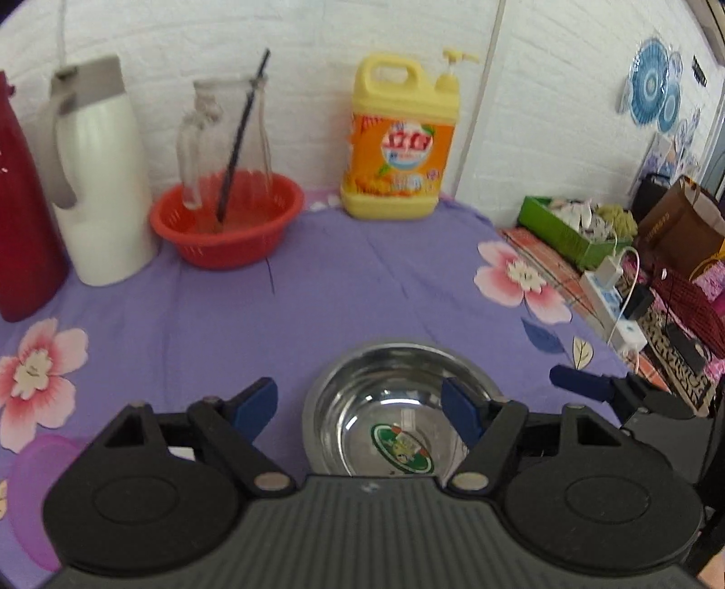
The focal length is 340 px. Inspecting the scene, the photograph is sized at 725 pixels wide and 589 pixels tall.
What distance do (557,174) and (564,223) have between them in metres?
0.170

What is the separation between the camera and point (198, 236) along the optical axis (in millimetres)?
295

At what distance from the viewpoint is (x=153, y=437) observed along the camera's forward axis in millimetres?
68

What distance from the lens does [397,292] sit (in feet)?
1.207

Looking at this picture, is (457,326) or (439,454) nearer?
(439,454)

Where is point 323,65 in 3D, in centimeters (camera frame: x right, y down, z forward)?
(-7.1, -33.0, 38.3)

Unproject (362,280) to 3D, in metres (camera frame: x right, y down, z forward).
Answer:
(-0.014, -0.023, 0.374)

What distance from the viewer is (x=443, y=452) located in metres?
0.239

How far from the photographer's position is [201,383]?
248 mm

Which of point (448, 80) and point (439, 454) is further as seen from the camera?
point (448, 80)

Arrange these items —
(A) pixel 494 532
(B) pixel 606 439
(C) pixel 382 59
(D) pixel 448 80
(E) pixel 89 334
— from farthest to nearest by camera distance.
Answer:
(D) pixel 448 80 → (C) pixel 382 59 → (E) pixel 89 334 → (B) pixel 606 439 → (A) pixel 494 532

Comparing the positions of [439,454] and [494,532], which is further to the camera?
[439,454]

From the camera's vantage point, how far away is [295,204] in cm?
36.4

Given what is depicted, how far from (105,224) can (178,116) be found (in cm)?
18.8

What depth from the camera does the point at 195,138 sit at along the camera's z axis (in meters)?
0.256

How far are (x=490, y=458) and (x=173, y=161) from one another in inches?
19.83

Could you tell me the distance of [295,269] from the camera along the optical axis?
375mm

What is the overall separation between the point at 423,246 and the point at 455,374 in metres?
0.239

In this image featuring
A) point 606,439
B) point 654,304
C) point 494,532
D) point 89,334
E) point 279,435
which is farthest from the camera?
point 654,304

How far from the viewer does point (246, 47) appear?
325 millimetres

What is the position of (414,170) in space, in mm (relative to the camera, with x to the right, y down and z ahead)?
(54, -178, 433)

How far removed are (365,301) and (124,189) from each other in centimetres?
29.3

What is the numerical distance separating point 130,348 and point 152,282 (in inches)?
3.80
